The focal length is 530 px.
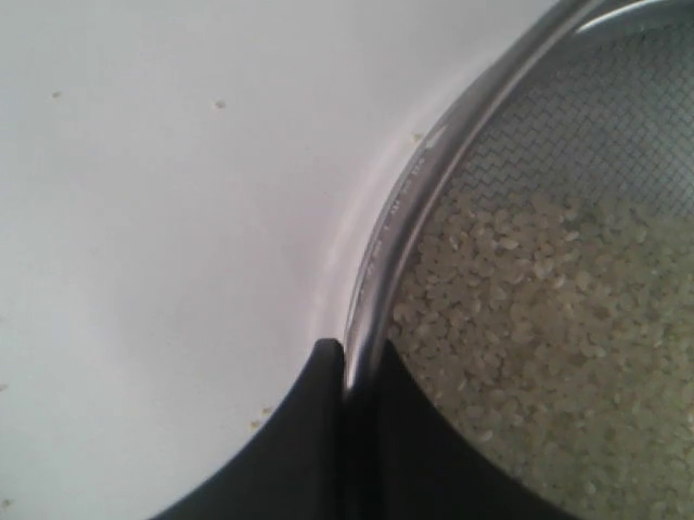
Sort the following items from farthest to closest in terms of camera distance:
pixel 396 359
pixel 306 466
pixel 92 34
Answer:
pixel 92 34 → pixel 396 359 → pixel 306 466

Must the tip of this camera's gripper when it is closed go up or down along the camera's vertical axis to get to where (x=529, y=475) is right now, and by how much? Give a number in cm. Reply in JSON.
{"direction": "down", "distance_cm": 3.0}

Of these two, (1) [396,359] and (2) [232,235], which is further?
(2) [232,235]

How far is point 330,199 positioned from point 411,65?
0.040m

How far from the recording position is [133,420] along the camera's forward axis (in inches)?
5.45

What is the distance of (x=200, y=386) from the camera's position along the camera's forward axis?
14.0cm

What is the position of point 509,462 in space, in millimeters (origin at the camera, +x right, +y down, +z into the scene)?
(42, 58, 138)

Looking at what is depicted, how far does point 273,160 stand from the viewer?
0.445ft

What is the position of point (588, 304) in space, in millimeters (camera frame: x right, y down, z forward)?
(62, 18, 138)

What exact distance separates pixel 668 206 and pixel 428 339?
2.81 inches

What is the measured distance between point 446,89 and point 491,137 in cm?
1.8

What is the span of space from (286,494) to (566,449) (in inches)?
4.07

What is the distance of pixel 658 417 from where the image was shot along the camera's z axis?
143 mm

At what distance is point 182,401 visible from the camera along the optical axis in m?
0.139

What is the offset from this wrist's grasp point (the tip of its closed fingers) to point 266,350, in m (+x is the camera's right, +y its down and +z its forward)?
(-0.023, -0.002, 0.021)

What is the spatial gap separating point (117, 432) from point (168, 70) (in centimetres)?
9.2

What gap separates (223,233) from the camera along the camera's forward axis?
136 millimetres

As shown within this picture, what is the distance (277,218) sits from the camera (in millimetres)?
137

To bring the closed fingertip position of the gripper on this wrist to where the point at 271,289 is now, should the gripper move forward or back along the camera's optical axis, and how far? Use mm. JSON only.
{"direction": "forward", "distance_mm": 19}

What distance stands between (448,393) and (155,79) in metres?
0.106

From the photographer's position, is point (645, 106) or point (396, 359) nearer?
point (396, 359)

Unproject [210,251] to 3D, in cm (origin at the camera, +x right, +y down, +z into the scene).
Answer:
(-3.4, 0.4, 13.6)

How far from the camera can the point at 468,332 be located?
0.439 ft

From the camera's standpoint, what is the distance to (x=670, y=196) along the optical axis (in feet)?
0.456

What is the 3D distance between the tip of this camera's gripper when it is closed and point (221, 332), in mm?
39

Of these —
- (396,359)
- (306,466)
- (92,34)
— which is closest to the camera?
(306,466)

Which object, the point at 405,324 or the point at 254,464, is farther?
the point at 405,324
